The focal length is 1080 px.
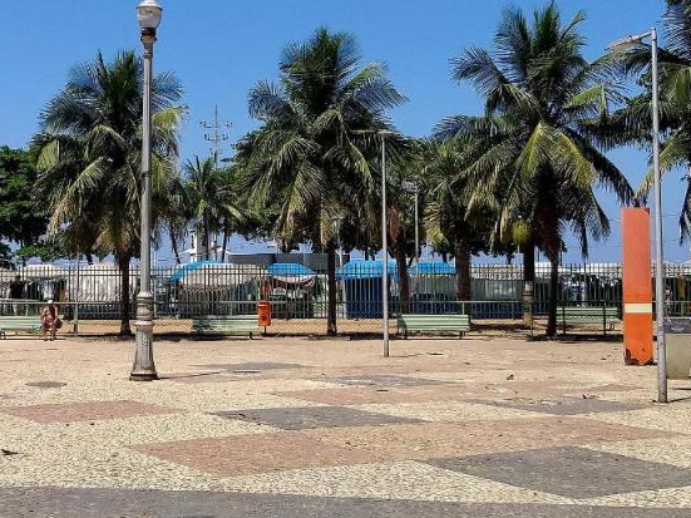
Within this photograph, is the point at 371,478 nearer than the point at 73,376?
Yes

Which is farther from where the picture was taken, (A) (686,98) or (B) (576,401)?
(A) (686,98)

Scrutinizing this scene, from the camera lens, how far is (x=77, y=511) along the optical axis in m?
7.56

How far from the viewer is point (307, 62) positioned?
3399cm

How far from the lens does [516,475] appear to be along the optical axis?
9254 millimetres

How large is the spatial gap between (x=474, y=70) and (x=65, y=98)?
1275cm

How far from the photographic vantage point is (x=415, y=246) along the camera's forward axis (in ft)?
179

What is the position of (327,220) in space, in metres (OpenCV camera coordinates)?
(-0.57, -1.20, 33.33)

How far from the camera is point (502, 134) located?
33.3 meters

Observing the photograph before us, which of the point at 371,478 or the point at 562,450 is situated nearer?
the point at 371,478

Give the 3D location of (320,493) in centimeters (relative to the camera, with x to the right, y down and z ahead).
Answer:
(-20, 180, 832)

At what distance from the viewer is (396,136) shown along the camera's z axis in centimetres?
3459

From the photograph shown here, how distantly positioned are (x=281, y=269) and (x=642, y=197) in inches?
1142

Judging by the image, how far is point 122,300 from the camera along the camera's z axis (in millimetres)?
34638

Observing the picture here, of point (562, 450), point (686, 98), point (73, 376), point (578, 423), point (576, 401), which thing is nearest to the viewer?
point (562, 450)

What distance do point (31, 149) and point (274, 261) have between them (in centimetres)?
3335

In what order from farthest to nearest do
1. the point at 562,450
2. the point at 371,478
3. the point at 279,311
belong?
1. the point at 279,311
2. the point at 562,450
3. the point at 371,478

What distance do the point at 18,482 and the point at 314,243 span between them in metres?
30.2

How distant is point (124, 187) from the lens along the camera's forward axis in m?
32.2

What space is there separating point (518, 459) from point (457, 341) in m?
22.1

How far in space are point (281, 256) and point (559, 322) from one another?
117 ft

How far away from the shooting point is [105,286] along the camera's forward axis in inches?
1715

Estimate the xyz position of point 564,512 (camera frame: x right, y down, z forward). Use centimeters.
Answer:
(153, 178, 780)
